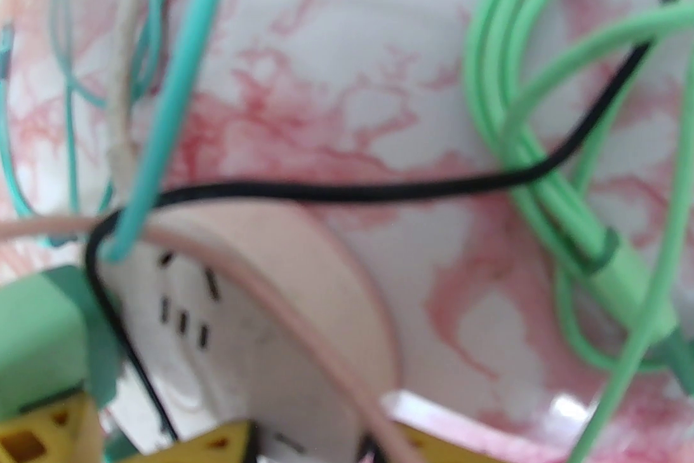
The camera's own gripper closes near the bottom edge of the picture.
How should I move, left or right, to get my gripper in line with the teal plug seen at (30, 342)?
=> left
